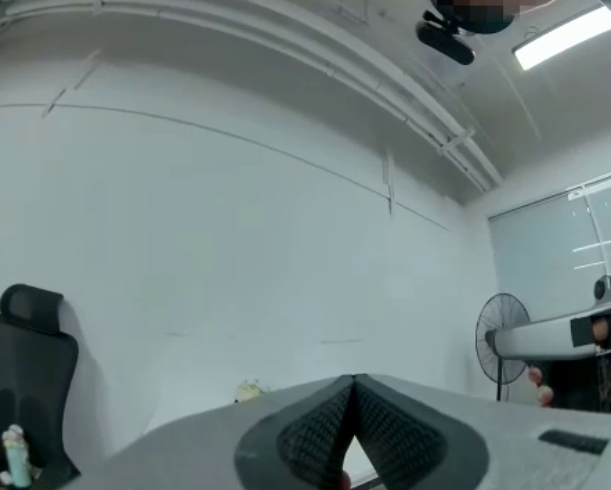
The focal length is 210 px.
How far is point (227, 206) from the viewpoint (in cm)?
110.4

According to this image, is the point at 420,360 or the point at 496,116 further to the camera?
the point at 496,116

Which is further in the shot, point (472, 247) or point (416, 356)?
point (472, 247)

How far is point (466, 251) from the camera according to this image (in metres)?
2.051

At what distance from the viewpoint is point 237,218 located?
1105 millimetres

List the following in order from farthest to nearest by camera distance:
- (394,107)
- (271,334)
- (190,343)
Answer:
(394,107) → (271,334) → (190,343)

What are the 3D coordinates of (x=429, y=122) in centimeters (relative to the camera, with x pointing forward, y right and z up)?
(153.4, 102.9, 112.9)

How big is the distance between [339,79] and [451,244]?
1897 mm

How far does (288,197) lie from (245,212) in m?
0.276

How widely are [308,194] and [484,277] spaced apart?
2179 millimetres

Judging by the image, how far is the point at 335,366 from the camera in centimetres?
104.5

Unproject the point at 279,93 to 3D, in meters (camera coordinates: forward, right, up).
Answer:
(1.528, -0.241, 1.197)

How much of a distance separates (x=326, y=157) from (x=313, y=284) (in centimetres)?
94.3

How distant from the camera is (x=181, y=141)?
1.103 m

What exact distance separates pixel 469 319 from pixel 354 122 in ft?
7.753

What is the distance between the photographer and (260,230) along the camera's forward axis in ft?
3.727

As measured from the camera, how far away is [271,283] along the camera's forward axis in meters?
1.070

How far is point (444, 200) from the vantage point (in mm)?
2130

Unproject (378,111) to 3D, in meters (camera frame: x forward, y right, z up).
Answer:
(2.073, 0.739, 1.517)

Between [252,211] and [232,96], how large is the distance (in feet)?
2.967

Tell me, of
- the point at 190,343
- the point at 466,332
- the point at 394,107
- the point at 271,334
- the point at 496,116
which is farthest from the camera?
the point at 496,116

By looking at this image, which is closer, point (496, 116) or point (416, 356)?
point (416, 356)

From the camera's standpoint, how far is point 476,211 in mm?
2115
